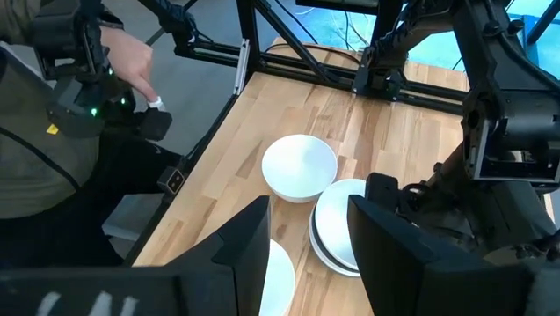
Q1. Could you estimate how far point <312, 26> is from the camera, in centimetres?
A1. That's 223.1cm.

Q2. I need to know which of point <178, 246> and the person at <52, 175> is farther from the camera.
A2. The person at <52, 175> is further.

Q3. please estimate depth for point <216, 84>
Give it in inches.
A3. Roughly 84.2in.

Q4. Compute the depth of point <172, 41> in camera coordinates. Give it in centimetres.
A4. Close to 249.3cm.

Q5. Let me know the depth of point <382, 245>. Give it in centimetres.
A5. It's 7.6cm away.

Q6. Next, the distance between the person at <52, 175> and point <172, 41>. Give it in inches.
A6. Best guess: 81.8in.

